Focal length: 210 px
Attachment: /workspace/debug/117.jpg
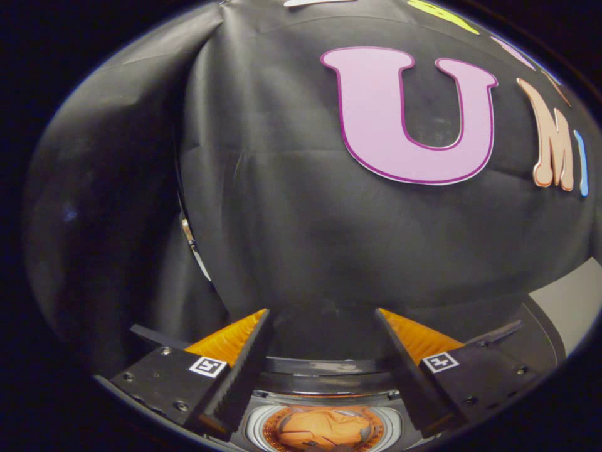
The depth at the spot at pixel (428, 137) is 253 mm.
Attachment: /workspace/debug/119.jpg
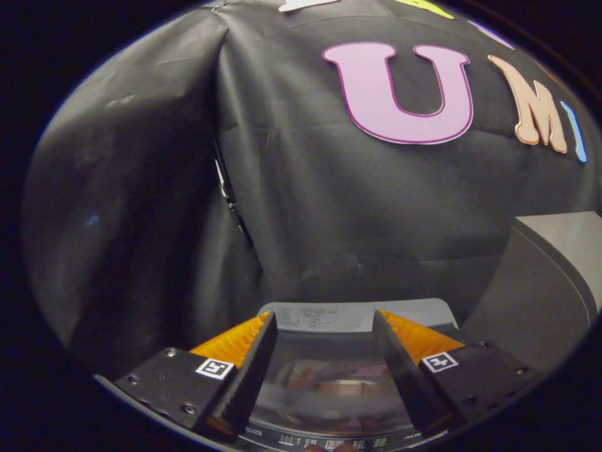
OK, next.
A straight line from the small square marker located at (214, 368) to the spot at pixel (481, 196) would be 532 mm long.
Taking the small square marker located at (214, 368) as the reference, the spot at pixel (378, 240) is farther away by 383 mm.
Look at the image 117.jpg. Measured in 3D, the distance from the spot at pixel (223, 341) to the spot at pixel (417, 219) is 342 mm.
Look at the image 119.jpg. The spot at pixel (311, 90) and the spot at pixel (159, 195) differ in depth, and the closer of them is the spot at pixel (159, 195).
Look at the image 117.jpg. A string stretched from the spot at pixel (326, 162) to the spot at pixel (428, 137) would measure 176 mm.
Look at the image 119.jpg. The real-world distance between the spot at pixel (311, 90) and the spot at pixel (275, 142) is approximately 152 mm.
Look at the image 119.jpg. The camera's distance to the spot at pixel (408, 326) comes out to 102 mm.
